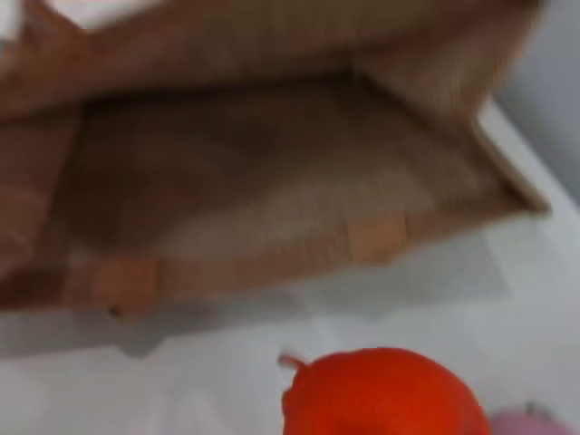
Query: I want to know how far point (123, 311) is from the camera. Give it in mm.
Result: 332mm
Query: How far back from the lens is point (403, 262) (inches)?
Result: 16.9in
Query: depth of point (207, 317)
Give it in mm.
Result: 386mm
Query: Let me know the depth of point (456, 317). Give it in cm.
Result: 41.1cm
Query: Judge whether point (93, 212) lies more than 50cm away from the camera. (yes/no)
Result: No
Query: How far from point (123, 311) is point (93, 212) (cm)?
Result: 8.4cm
